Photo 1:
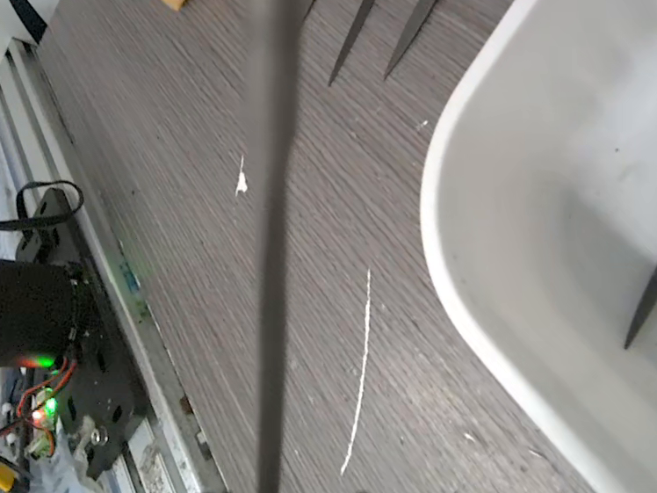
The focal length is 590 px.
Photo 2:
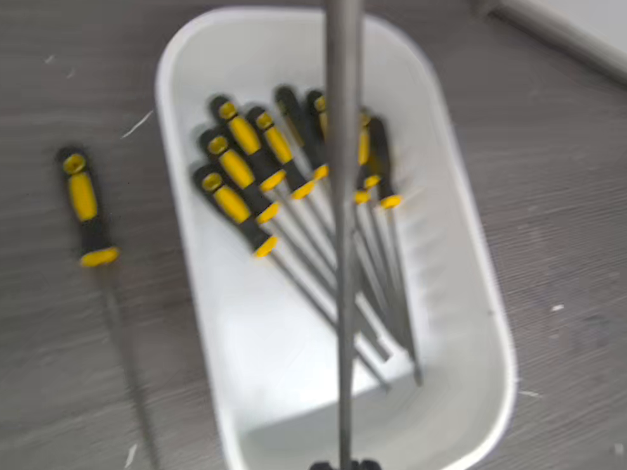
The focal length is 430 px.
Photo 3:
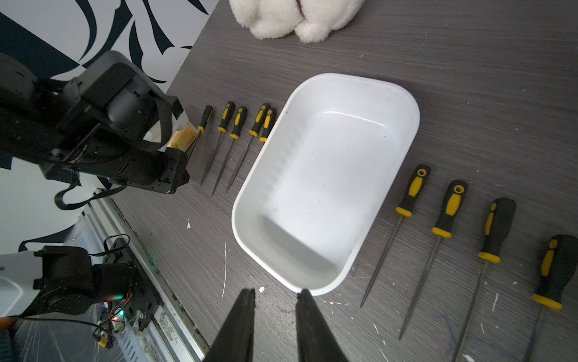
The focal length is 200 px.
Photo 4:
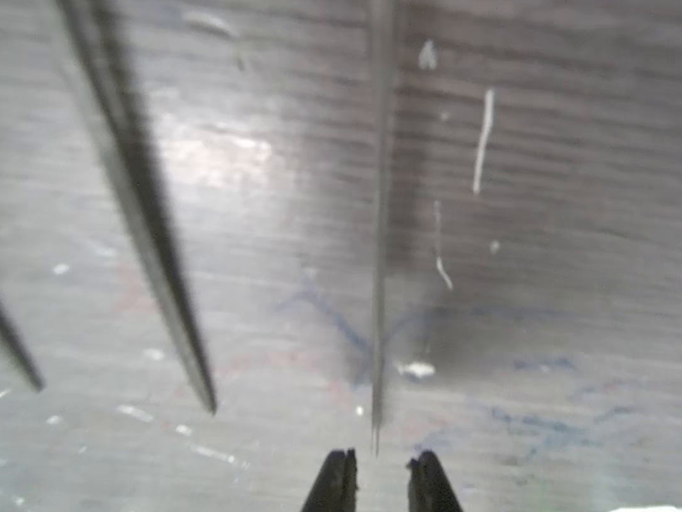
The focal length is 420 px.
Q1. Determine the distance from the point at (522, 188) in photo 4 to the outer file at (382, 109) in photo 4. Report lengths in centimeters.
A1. 2.7 centimetres

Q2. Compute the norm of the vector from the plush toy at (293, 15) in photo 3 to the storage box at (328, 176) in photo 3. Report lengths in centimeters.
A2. 26.7 centimetres

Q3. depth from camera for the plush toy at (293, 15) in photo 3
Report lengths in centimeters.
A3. 34.7 centimetres

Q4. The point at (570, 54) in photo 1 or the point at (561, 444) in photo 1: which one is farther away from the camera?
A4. the point at (570, 54) in photo 1

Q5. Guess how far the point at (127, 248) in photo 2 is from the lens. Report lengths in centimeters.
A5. 24.4 centimetres

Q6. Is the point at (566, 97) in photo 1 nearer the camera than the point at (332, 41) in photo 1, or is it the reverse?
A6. the point at (566, 97) in photo 1

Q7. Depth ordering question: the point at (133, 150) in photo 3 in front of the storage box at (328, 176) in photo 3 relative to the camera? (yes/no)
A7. yes

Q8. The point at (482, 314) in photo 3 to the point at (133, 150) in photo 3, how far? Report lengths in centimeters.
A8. 40.9 centimetres

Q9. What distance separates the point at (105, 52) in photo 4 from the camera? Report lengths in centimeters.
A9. 6.4 centimetres

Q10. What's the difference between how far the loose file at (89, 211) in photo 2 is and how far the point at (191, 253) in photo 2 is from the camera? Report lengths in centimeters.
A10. 4.2 centimetres

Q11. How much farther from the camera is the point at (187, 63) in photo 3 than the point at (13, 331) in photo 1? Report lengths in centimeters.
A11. 22.0 centimetres

